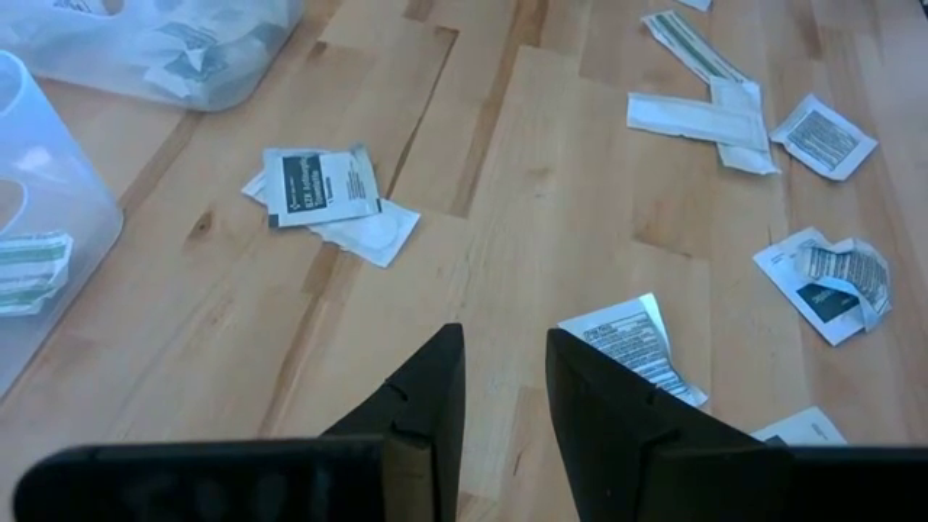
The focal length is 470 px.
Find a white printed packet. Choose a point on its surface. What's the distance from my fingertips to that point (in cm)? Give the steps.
Where the fingertips would meet: at (511, 347), depth: about 11.0 cm
White printed packet: at (822, 139), depth: about 30.0 cm
Ahead = object depth - fingertip depth = 30.0 - 11.0 = 19.0 cm
Right of the fingertips: about 21.9 cm
Down from the fingertips: about -10.0 cm
Total distance = sqrt(ahead^2 + right^2 + down^2) = sqrt(19.0^2 + 21.9^2 + (-10.0)^2) = 30.7 cm
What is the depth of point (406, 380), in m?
0.08
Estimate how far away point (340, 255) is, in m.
0.23
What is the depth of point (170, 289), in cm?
21.7
